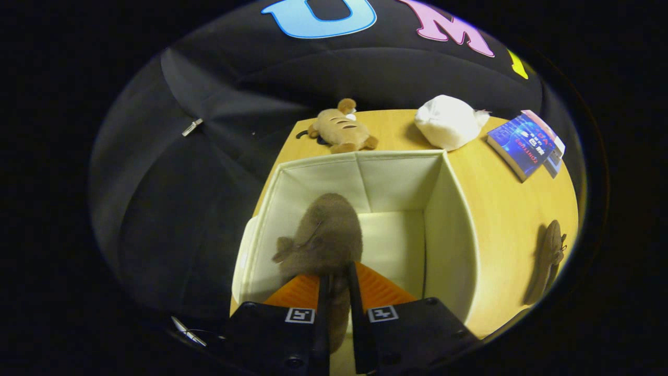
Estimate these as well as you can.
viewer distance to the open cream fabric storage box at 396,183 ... 21 centimeters
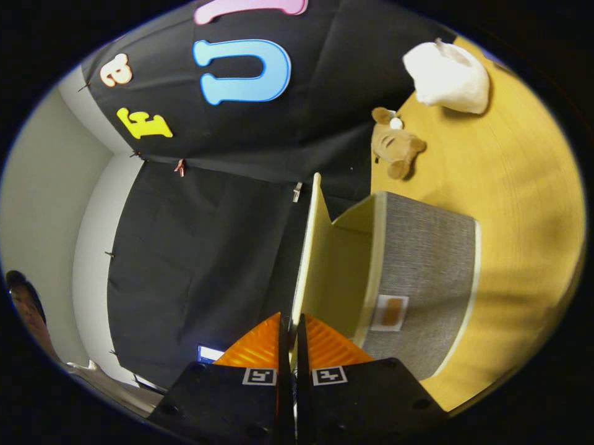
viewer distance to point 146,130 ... 78 centimeters
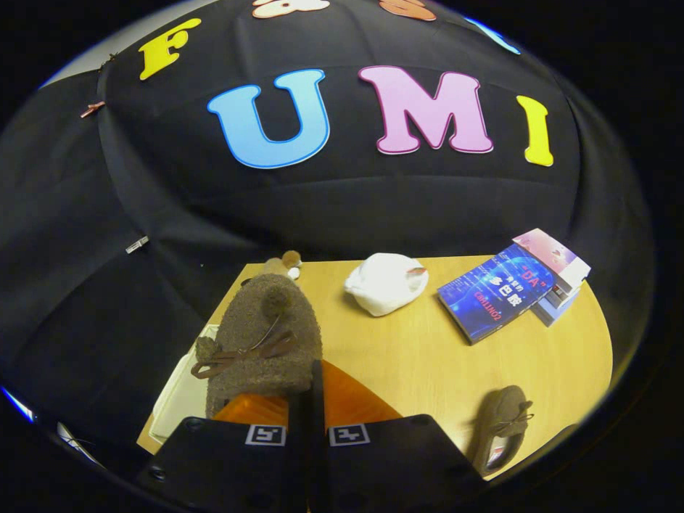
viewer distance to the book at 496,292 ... 45 centimeters
